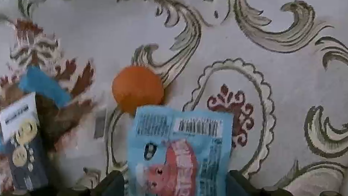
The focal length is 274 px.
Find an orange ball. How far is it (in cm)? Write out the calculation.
Pixel: (138, 89)
Edges: (114, 98), (161, 78)
Size in the image = √((161 − 114)² + (98 − 78)²) = 51 px
Real size ≈ 3.7 cm
Distance = focal length × real size ÷ size in the image = 274 × 3.7 ÷ 51 = 19.9 cm
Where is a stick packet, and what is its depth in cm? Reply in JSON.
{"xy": [24, 148], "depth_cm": 19.4}
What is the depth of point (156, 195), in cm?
13.7
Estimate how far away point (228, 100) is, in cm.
17.5
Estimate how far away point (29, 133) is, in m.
0.20
